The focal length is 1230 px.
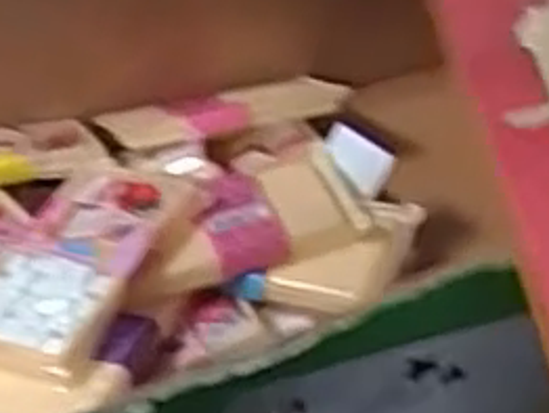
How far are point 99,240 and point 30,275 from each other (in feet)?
0.123

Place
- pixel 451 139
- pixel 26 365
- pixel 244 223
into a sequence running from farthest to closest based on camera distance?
1. pixel 451 139
2. pixel 244 223
3. pixel 26 365

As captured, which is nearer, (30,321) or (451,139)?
(30,321)

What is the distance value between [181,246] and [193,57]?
0.685 feet

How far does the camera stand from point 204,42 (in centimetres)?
80.8

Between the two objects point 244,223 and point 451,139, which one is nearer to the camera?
point 244,223

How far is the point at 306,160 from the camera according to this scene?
682mm

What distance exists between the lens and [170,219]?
2.119 feet

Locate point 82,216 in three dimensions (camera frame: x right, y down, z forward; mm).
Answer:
(-98, 5, 647)

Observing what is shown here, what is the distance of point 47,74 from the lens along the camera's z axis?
2.666 ft

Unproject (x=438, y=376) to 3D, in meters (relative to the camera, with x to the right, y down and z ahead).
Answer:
(0.065, 0.067, 0.482)

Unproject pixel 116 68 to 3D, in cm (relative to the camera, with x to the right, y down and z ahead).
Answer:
(-10.2, -9.0, 81.7)

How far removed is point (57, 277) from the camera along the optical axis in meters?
0.619

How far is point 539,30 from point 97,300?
0.340m

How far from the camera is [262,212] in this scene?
2.164 feet

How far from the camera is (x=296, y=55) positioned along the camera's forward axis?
822mm

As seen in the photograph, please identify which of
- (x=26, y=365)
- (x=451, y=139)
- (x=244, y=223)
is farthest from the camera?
(x=451, y=139)

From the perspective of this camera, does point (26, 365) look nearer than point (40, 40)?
Yes

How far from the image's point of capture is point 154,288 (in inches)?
24.83

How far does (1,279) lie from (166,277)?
8.1 centimetres

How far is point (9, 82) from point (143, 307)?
0.248 metres

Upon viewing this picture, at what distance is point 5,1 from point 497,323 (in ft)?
1.397

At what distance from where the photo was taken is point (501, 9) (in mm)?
378
